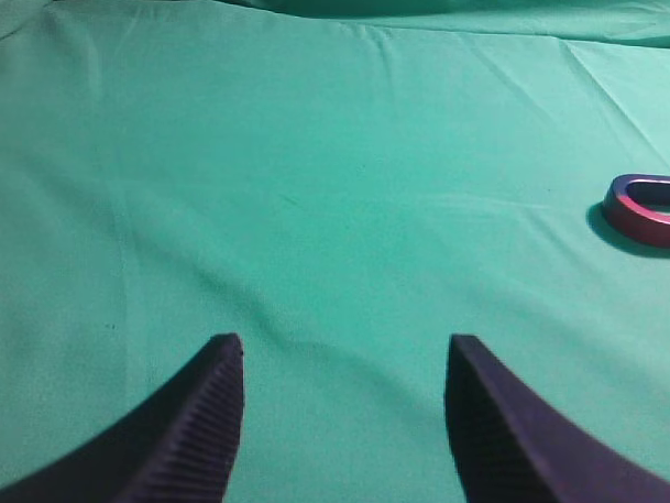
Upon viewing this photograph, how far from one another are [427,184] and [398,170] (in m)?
0.023

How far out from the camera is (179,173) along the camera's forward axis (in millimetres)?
344

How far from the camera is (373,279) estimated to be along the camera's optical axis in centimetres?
28.6

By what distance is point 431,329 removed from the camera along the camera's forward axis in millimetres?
264

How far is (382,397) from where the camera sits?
0.767 ft

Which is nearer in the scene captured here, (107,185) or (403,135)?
(107,185)

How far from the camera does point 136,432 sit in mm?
81

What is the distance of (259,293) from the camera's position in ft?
0.896

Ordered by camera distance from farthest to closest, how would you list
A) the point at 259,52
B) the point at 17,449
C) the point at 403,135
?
the point at 259,52, the point at 403,135, the point at 17,449

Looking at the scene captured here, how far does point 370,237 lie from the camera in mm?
312

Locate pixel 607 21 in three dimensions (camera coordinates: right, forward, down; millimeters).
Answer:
(294, 578, -248)

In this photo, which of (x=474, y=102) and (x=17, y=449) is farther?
(x=474, y=102)

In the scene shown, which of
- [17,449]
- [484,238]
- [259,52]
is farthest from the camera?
[259,52]

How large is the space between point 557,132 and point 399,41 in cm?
19.4

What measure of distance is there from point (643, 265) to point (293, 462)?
22.6 cm

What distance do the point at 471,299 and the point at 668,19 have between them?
0.498 m

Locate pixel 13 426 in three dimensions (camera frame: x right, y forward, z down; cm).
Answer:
(-12.3, 21.2, 6.7)

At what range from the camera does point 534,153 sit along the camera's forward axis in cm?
39.2

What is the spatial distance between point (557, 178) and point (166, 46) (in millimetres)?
351

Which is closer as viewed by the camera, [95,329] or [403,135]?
[95,329]

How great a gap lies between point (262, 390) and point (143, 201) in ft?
0.488

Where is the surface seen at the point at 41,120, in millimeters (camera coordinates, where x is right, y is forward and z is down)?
(-203, 376, -91)

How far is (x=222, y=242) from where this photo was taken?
11.78 inches
